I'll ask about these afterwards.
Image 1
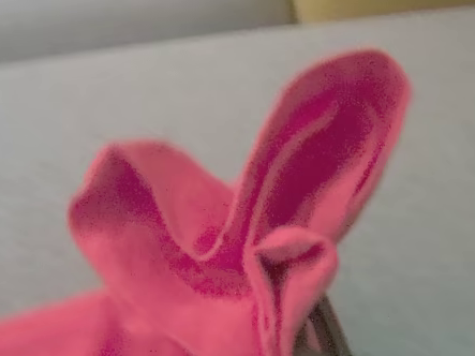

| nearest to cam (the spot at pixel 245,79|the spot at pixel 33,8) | the spot at pixel 245,79 |
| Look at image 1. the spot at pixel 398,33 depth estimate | 350 mm |
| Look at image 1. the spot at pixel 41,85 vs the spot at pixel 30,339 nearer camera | the spot at pixel 30,339 |
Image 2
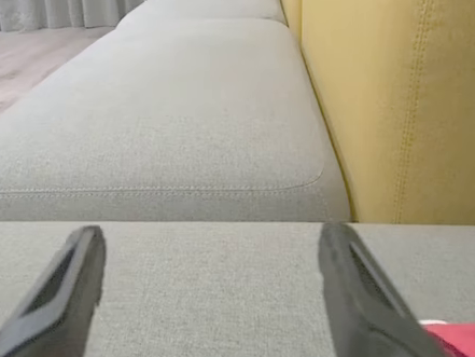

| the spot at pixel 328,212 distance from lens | 658 mm |
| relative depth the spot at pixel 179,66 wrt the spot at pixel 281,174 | 368 mm |
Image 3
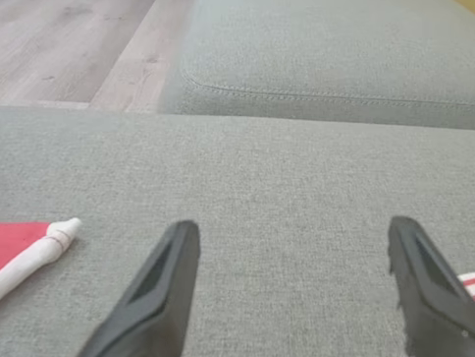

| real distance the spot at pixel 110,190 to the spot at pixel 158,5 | 1992 mm |
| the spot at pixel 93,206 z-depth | 291 mm |
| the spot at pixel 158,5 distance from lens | 2133 mm |
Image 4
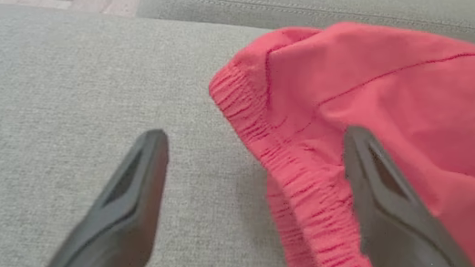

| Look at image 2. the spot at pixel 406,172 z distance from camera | 582 mm |
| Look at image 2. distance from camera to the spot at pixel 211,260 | 415 mm |
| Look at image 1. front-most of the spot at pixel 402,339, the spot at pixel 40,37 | the spot at pixel 402,339 |
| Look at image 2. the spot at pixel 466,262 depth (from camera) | 415 mm |
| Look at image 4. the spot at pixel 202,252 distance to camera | 207 mm |
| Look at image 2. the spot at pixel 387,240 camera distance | 449 mm |
